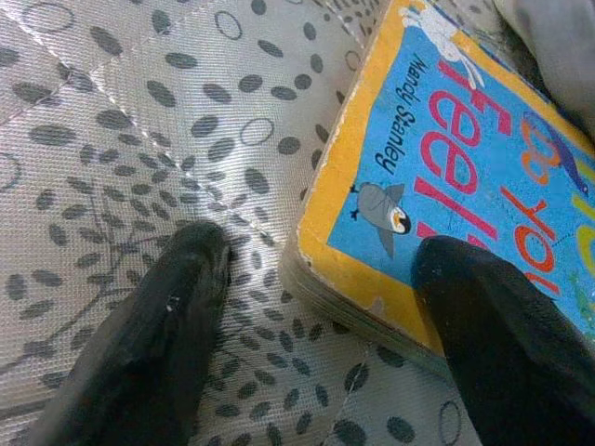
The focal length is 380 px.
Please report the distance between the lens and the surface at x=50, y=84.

About 91 mm from the camera.

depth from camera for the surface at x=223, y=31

115 mm from the camera.

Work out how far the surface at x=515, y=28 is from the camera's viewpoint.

Close to 203 mm.

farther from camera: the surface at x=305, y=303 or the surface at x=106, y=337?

The surface at x=305, y=303.

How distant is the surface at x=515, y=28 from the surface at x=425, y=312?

That's roughly 184 mm.

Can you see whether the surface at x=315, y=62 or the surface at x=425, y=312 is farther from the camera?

The surface at x=315, y=62 is farther.

